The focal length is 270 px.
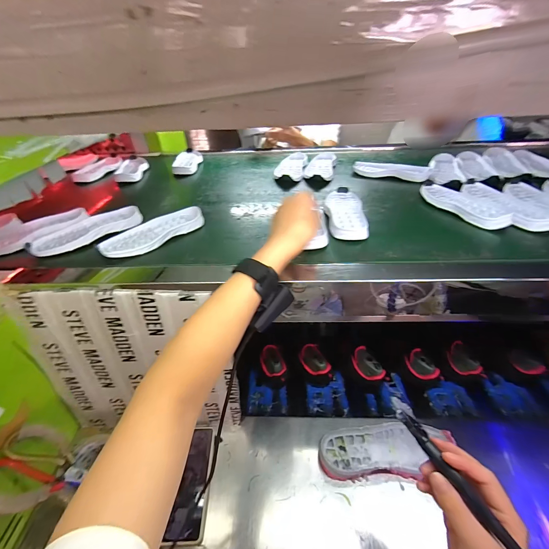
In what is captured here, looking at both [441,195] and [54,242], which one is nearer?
[54,242]

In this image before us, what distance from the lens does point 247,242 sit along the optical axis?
1.659ft

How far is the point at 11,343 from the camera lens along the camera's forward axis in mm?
437

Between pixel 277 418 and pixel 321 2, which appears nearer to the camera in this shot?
pixel 321 2

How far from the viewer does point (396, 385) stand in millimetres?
664

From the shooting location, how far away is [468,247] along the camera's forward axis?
456 millimetres

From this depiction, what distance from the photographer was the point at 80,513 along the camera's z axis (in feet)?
0.582

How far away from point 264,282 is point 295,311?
54.4cm

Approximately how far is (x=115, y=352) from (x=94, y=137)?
1.641ft

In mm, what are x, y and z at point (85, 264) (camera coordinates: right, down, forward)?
(-315, -16, 454)

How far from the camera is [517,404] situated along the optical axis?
0.618 m

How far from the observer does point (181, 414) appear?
237mm

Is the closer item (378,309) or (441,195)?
(441,195)

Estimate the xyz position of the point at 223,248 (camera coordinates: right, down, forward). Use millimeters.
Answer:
(-91, -46, 493)

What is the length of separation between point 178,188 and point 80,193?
1.050 ft

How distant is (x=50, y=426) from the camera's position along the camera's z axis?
48.2cm

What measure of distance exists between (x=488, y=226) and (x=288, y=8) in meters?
0.577

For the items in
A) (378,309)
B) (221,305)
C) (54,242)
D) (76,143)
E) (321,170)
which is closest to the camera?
(221,305)

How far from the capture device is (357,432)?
531 millimetres

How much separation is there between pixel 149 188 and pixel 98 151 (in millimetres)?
372

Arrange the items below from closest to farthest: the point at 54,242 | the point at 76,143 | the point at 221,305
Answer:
the point at 221,305, the point at 54,242, the point at 76,143

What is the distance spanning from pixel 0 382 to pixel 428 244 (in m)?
0.728

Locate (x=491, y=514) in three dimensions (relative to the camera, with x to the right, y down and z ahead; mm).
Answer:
(203, 225, 255)
